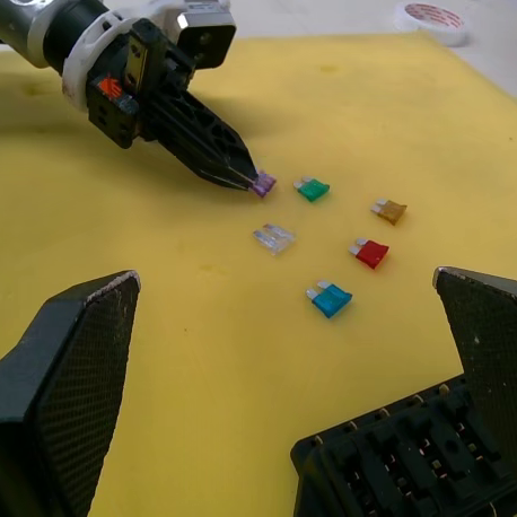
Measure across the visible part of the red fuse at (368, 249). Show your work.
Physical span ≈ 1.8 cm
Edge pixels: (356, 242), (381, 258)
Apparent span = sqrt((381 - 356)^2 + (258 - 242)^2) = 30 px
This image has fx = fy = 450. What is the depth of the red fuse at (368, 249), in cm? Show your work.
Distance from the camera = focal length * physical span / apparent span = 450 * 1.8 / 30 = 27.0 cm
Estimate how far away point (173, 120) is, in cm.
26.3
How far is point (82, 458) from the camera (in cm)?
7.0
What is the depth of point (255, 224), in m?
0.267
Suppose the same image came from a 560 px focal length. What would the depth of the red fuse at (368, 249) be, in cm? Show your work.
Distance from the camera = focal length * physical span / apparent span = 560 * 1.8 / 30 = 33.6 cm
